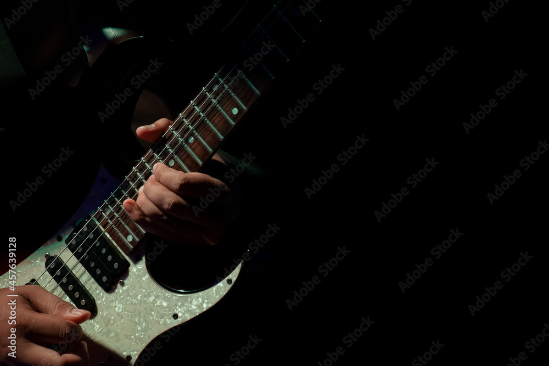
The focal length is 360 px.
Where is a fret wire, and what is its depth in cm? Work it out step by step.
Location: (187, 147)
Endpoints: (171, 128), (201, 165)
Apparent span = √((201 − 171)² + (165 − 128)²) = 48 px
Physical span ≈ 5.1 cm
Depth = focal length × physical span / apparent span = 360 × 5.1 / 48 = 38.2 cm
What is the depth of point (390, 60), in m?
0.515
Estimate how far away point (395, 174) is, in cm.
52.6
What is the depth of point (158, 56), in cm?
43.0
